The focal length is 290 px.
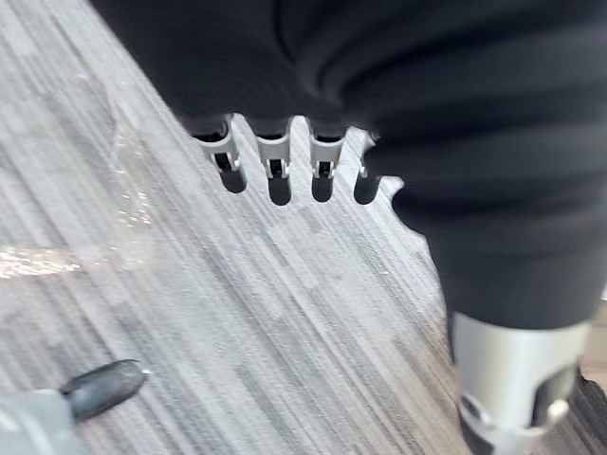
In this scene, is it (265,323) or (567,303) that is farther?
(265,323)

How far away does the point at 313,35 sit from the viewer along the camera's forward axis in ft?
0.25

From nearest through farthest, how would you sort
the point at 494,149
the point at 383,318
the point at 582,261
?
the point at 494,149 < the point at 582,261 < the point at 383,318

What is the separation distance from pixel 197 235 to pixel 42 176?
0.31 metres

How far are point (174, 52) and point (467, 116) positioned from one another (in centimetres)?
8.8

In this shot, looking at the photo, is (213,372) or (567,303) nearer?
(567,303)

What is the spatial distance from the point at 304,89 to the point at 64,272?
2.163 ft

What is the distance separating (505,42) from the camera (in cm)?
6.3

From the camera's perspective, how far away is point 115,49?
0.67m

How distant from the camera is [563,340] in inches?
6.02

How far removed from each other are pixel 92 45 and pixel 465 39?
35.22 inches

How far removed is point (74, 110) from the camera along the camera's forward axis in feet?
2.00

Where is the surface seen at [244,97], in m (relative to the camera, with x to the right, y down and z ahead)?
(-0.022, -0.047, 0.096)

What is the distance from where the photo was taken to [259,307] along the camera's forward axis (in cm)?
65.0

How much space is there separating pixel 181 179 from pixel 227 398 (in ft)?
1.58

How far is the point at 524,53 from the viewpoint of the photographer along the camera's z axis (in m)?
0.06

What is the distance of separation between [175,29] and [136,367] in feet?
2.06

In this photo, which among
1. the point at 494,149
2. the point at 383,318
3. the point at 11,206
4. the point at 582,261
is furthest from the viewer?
the point at 383,318

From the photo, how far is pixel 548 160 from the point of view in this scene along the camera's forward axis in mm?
107

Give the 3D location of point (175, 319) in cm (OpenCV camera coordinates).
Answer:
(-27.8, 17.2, 58.9)

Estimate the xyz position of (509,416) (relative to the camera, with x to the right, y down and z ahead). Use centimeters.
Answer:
(12.3, 11.2, 17.7)

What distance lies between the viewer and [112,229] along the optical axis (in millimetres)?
583

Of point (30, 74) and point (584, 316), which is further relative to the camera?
point (30, 74)
